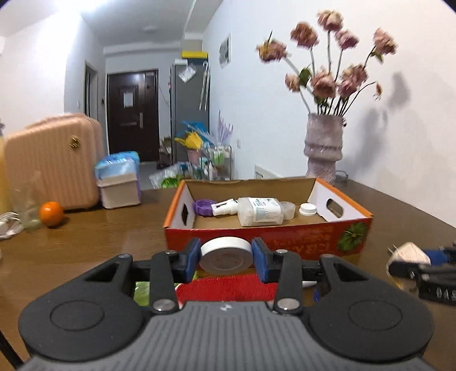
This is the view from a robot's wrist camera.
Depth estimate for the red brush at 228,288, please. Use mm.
223 mm

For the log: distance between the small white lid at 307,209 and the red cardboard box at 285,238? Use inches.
8 in

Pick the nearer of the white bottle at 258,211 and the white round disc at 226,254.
The white round disc

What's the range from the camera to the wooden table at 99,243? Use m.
0.34 m

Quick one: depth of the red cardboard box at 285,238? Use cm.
28 cm

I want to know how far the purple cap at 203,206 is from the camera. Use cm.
46 cm

